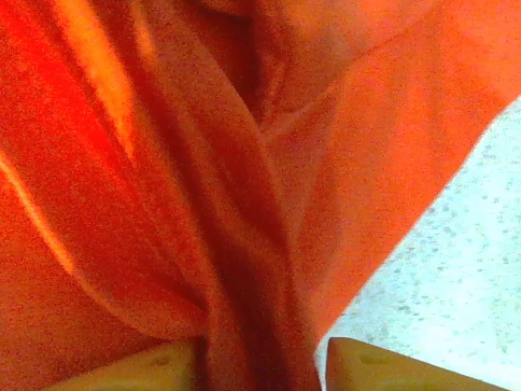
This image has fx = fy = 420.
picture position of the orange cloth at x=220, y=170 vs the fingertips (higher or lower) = Higher
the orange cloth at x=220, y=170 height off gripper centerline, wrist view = Up 3.8cm
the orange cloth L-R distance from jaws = Left 0.9cm
